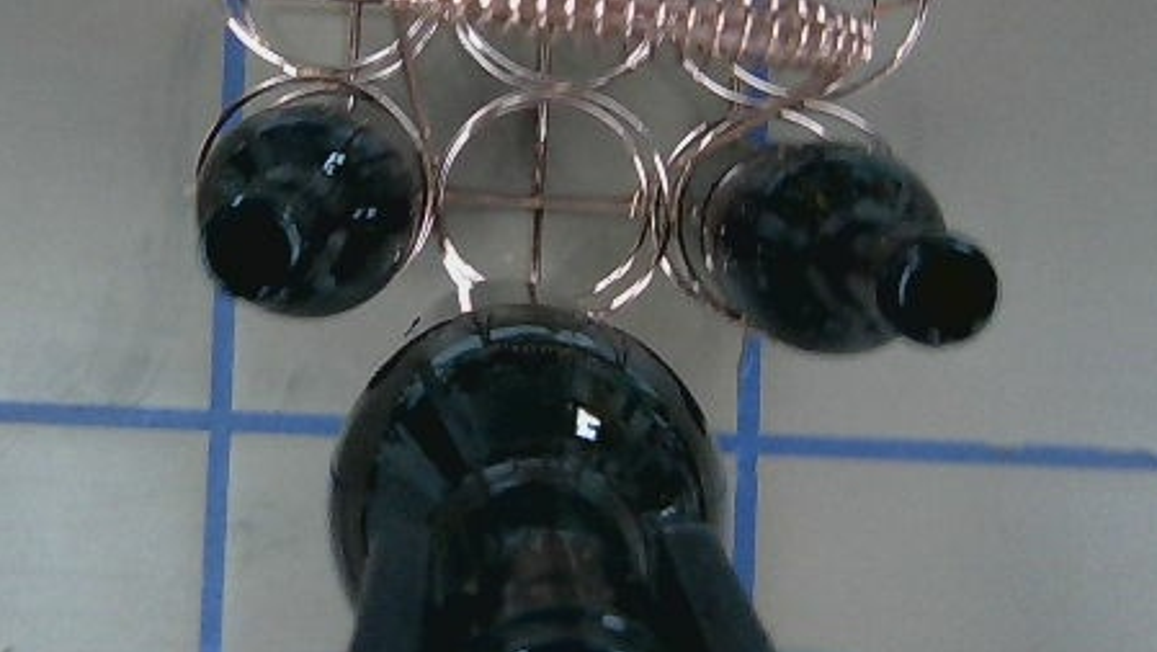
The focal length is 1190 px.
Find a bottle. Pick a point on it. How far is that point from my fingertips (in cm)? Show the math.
Where the fingertips would meet: pixel (544, 602), depth ≈ 16.0 cm
Bottle: pixel (828, 246), depth ≈ 35.7 cm
Forward = object depth - fingertip depth = 35.7 - 16.0 = 19.7 cm
Right of the fingertips ≈ 9.8 cm
Down from the fingertips ≈ -3.3 cm
Distance = √(forward² + right² + down²) = √(19.7² + 9.8² + (-3.3)²) = 22.2 cm
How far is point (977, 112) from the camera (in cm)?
54.0
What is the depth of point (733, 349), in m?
0.538
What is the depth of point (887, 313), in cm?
31.8
